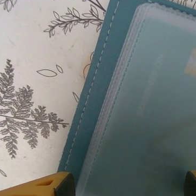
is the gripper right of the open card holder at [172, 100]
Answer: no
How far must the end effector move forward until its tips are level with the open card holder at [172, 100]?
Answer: Something like 1.5 centimeters.
